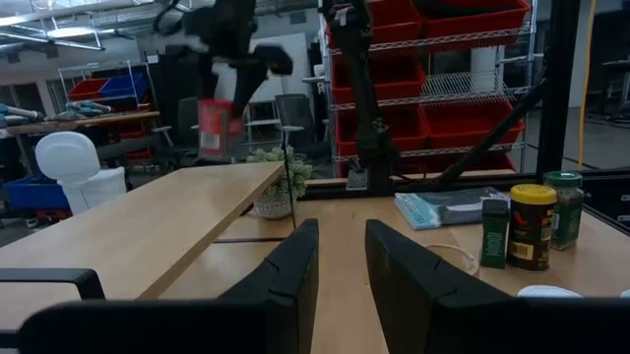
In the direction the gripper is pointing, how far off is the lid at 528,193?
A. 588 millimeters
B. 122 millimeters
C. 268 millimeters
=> C
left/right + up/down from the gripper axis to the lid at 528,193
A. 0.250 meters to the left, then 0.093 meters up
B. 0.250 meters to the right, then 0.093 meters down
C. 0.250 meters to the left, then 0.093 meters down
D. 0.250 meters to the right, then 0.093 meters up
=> B
